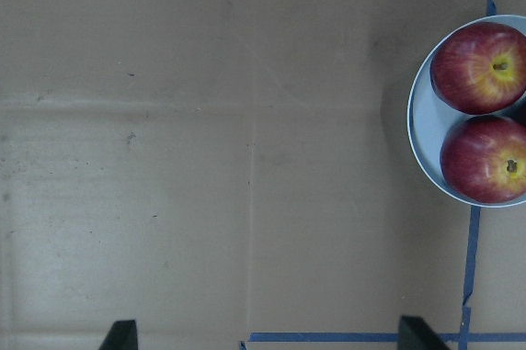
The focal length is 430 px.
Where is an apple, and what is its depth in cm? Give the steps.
Pixel: (477, 66)
Edges: (478, 22), (478, 114)
Size in pixels = 114 - 22 = 92 px
True size ≈ 7.8 cm
Depth = focal length * true size / size in pixels = 430 * 7.8 / 92 = 36.5 cm
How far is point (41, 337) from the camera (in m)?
0.441
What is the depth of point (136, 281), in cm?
43.7
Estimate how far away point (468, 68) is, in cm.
35.4
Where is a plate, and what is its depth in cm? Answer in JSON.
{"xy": [430, 117], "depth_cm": 41.7}
